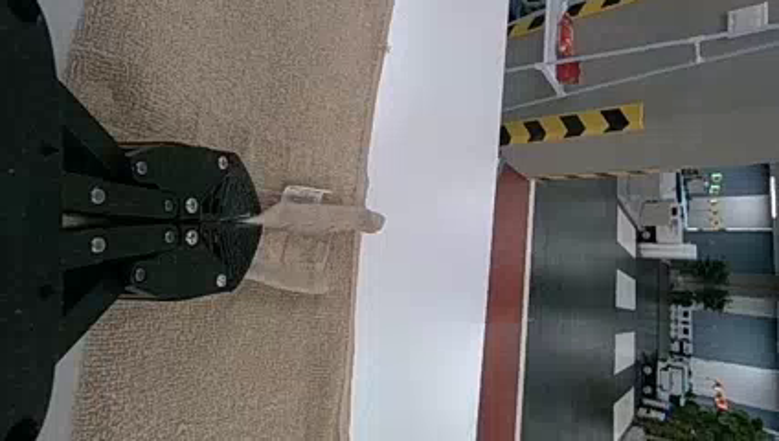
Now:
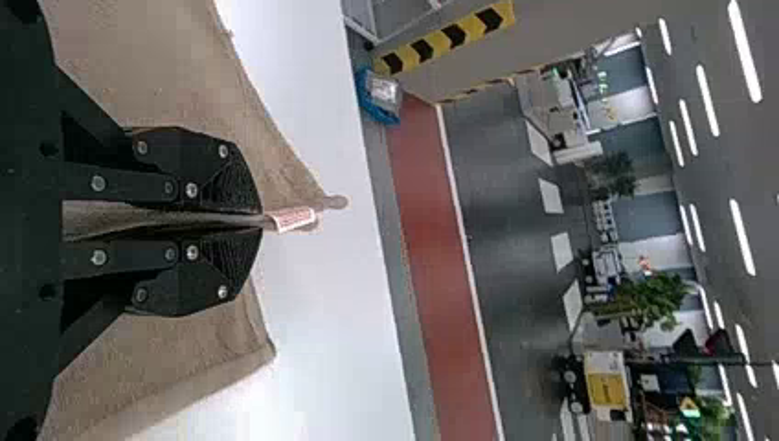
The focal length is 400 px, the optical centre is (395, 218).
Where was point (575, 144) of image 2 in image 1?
[667, 241]
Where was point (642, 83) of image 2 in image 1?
[761, 192]
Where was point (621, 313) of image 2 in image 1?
[677, 440]
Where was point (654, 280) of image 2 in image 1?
[729, 417]
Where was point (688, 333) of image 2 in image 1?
out of view
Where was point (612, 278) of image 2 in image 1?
[676, 397]
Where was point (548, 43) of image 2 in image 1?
[671, 153]
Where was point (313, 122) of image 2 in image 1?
[446, 309]
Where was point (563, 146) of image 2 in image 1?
[652, 239]
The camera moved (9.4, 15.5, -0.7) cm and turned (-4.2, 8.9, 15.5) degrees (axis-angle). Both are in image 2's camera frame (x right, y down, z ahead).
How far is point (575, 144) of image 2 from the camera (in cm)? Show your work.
Match in image 1: (667, 241)
Lens distortion: small
Without the rotation = (667, 241) rotated by (4.2, -8.9, -15.5) degrees = (579, 152)
Disparity in y = 152 - 144 = 8 px, too small to triangulate
Depth ≈ 824.0 cm
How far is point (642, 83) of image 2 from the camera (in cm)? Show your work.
Match in image 1: (761, 192)
Lens distortion: small
Without the rotation = (761, 192) rotated by (4.2, -8.9, -15.5) degrees = (644, 87)
Disparity in y = 87 - 83 = 4 px, too small to triangulate
Depth ≈ 1173.4 cm
